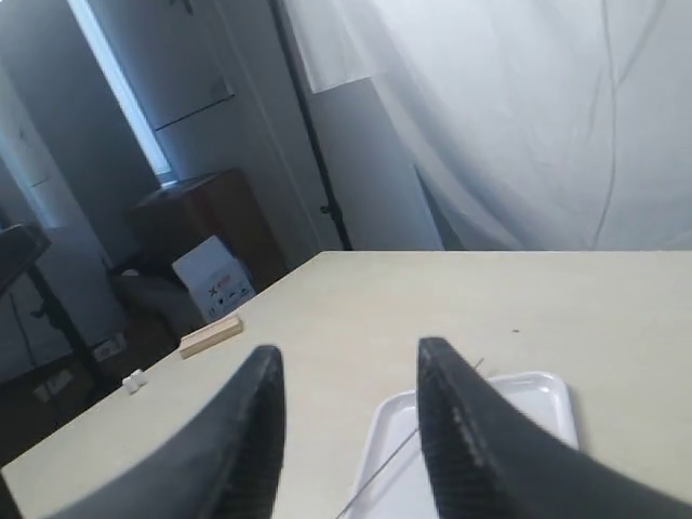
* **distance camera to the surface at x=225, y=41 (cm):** 200.5
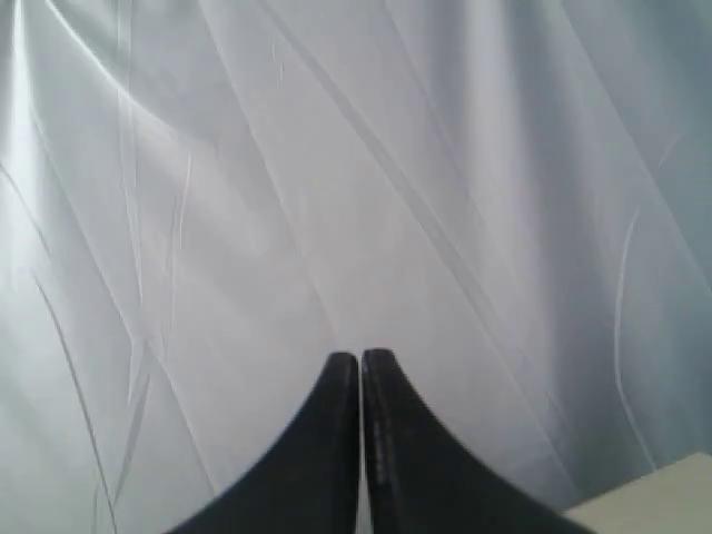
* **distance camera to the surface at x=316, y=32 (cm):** 84.8
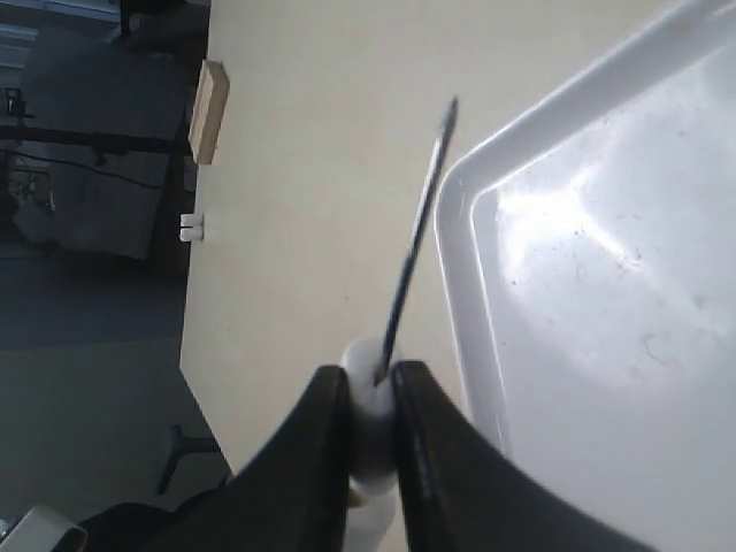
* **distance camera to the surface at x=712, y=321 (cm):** 17.5
